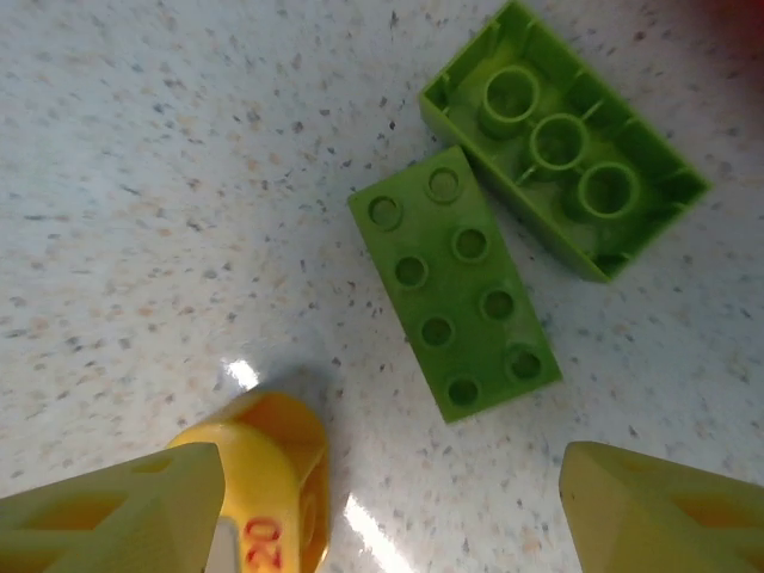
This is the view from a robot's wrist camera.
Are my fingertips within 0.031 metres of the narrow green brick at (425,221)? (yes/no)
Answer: no
